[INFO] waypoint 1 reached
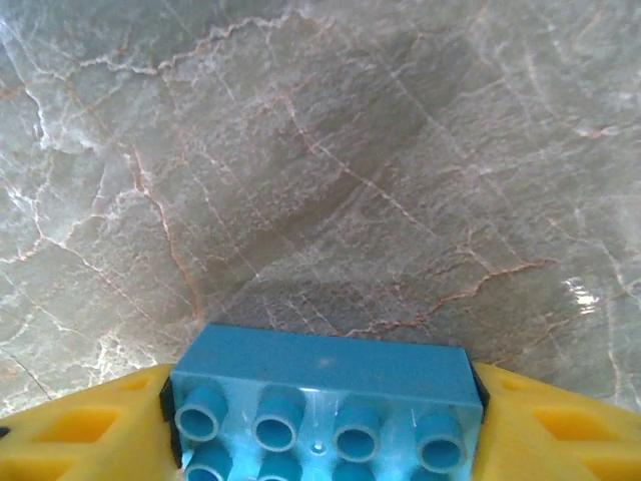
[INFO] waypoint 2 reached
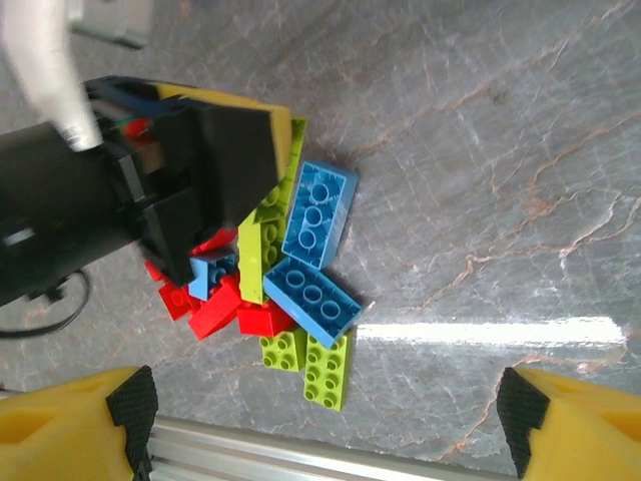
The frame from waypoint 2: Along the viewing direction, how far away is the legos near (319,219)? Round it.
roughly 0.26 m
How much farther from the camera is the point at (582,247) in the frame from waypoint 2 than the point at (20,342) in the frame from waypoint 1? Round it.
0.09 m
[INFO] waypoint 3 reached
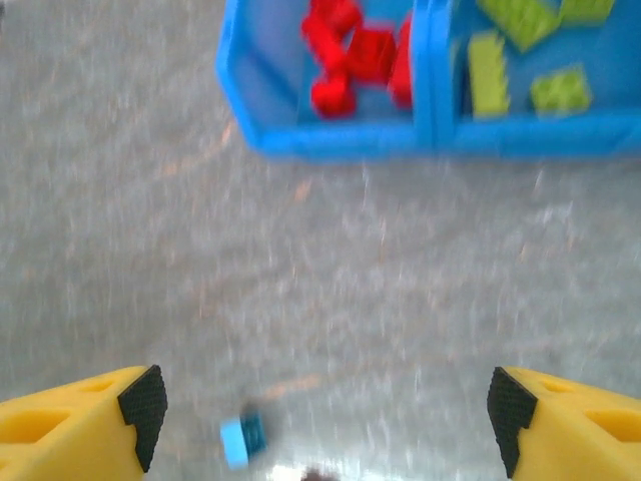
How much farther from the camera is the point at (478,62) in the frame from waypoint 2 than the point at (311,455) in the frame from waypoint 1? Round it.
0.12 m
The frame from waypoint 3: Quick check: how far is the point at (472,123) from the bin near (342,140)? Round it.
roughly 0.09 m
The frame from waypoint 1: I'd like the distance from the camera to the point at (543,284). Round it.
roughly 0.08 m
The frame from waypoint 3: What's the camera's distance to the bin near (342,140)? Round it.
roughly 0.30 m
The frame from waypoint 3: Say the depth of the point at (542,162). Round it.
roughly 0.29 m
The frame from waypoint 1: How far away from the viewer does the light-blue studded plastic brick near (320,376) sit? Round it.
roughly 0.08 m
